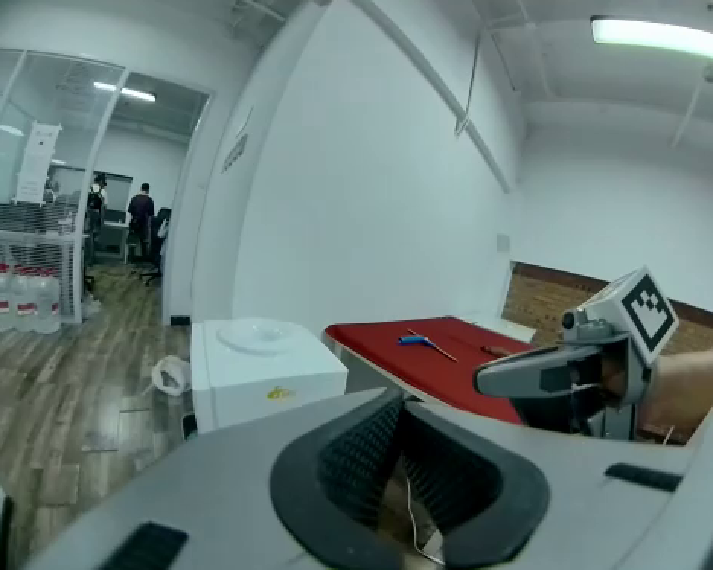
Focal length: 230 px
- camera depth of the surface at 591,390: 5 inches
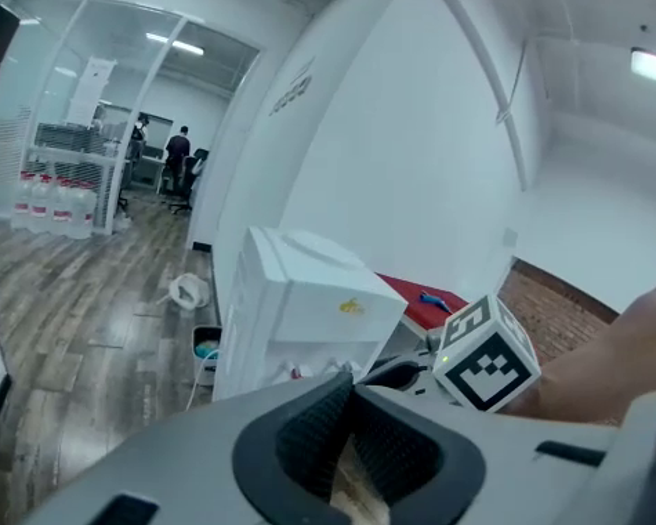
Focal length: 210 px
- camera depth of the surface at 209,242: 89 inches
